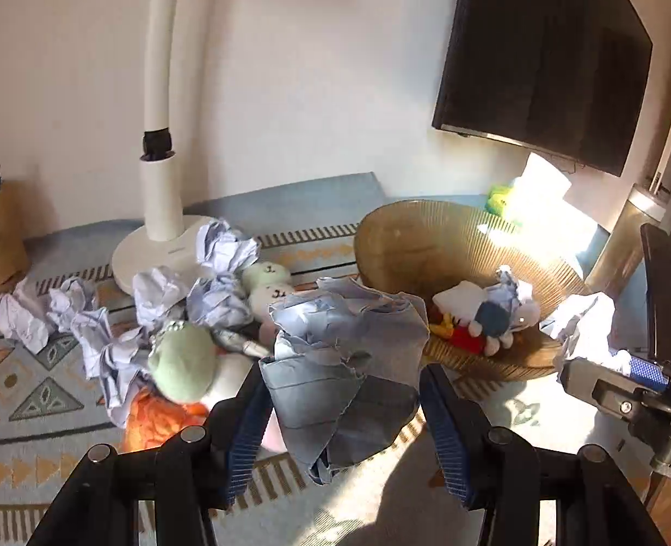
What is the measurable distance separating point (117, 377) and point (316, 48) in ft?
1.425

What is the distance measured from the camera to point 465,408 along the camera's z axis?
84mm

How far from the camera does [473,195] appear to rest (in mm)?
683

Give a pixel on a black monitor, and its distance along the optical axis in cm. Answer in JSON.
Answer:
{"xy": [544, 40], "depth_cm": 38.1}

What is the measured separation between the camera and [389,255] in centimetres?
36.4

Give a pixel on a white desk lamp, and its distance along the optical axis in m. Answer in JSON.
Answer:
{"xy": [158, 224], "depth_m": 0.348}

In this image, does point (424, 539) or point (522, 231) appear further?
point (522, 231)

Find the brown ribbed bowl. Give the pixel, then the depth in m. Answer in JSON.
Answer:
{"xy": [402, 242], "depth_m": 0.381}

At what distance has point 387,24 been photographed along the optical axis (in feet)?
1.267

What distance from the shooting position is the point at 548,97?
0.466 metres

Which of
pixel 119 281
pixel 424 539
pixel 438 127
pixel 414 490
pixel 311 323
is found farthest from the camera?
pixel 438 127

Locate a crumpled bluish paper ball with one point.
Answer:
[348, 356]

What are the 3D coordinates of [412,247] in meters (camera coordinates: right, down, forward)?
(0.091, -0.031, 0.390)

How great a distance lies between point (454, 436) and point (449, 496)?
0.170m

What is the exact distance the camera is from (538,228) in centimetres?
52.0

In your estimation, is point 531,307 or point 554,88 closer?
point 531,307

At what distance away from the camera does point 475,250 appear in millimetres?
411

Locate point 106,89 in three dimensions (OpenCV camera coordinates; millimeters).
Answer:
(-274, -222, 286)

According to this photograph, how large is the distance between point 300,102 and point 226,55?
0.125 m

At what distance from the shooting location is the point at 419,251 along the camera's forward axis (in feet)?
1.294

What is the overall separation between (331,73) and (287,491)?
0.477 metres
